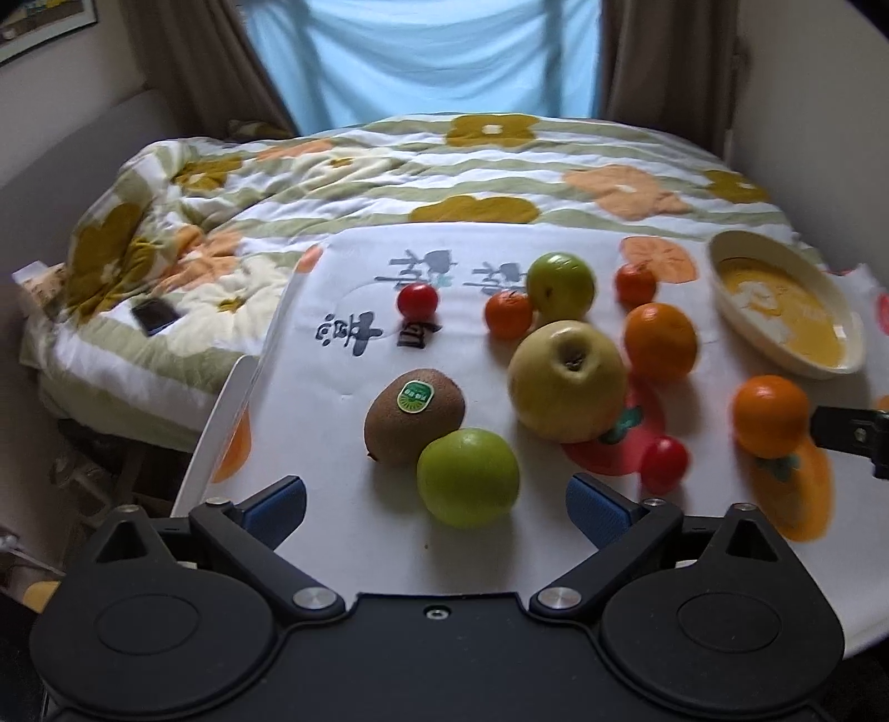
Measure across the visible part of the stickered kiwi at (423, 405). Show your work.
Physical size ~ 6.4 cm
Endpoints: (368, 452), (453, 381)
Size in pixels = sqrt((453 - 368)**2 + (452 - 381)**2) = 111 px
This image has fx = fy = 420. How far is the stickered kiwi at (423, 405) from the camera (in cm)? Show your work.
Depth = focal length * physical size / size in pixels = 420 * 6.4 / 111 = 24.2 cm
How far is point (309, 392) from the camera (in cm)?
28.6
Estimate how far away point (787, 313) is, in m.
0.290
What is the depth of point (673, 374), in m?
0.243
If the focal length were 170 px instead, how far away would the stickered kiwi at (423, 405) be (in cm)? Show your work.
Depth = focal length * physical size / size in pixels = 170 * 6.4 / 111 = 9.8 cm
